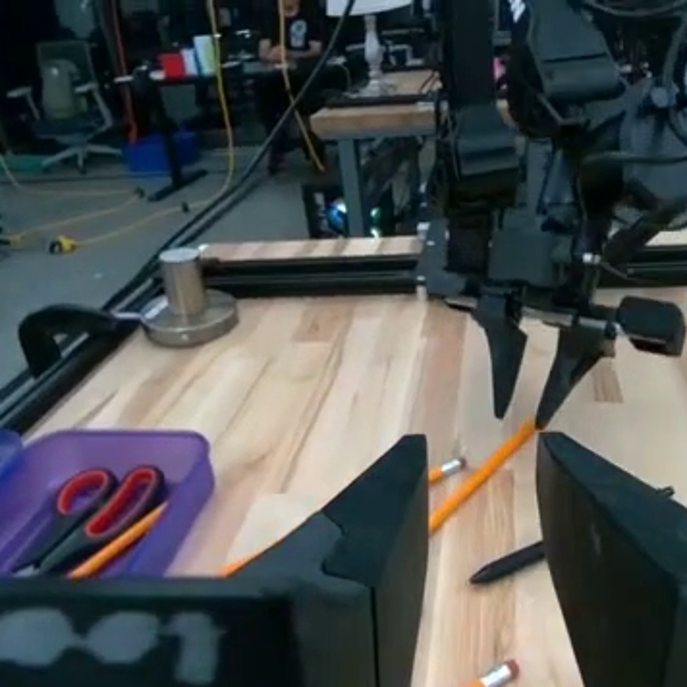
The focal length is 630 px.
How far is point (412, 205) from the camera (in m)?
2.76
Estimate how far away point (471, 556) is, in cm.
37.1
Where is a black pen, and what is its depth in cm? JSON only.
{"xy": [523, 558], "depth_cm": 35.8}
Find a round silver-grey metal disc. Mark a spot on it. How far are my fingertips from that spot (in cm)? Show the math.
Where the fingertips would meet: pixel (488, 463), depth ≈ 11.0 cm
Round silver-grey metal disc: pixel (176, 330), depth ≈ 61.8 cm
Ahead = object depth − fingertip depth = 61.8 − 11.0 = 50.8 cm
Right of the fingertips ≈ -26.2 cm
Down from the fingertips ≈ -4.2 cm
Distance = √(ahead² + right² + down²) = √(50.8² + (-26.2)² + (-4.2)²) = 57.3 cm
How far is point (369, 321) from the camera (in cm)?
65.1
